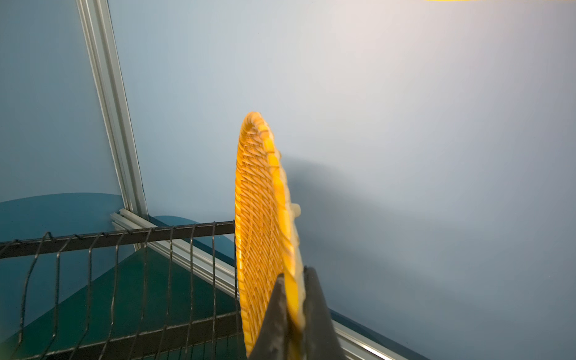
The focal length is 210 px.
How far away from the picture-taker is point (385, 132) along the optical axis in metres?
0.243

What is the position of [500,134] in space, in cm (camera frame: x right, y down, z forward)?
(21.2, -4.3, 20.4)

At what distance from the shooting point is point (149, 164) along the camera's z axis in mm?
465

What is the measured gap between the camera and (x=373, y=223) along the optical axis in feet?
0.959

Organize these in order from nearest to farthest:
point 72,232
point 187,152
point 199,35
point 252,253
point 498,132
1. point 252,253
2. point 498,132
3. point 199,35
4. point 187,152
5. point 72,232

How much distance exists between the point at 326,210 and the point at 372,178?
0.266 feet

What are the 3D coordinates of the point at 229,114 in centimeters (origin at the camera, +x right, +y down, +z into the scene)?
(-9.3, -9.9, 32.4)

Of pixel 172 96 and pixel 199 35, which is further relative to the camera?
pixel 172 96

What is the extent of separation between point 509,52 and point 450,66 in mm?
44

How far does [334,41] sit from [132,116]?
43.4 cm

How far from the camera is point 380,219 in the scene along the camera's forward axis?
0.939ft

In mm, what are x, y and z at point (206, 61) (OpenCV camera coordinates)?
(-124, -170, 307)

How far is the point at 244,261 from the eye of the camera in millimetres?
194

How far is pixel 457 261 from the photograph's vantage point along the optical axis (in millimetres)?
267

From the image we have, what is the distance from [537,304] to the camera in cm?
25.1

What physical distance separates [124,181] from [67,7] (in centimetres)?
31.0

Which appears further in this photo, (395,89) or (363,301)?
(363,301)

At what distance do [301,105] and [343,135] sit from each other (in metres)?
0.066

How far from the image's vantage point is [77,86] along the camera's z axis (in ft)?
1.223

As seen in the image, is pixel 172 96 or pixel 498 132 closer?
pixel 498 132

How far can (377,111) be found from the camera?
0.238 metres

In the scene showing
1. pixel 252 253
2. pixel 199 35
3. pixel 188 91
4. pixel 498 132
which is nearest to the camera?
pixel 252 253

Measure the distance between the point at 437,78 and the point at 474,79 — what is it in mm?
31
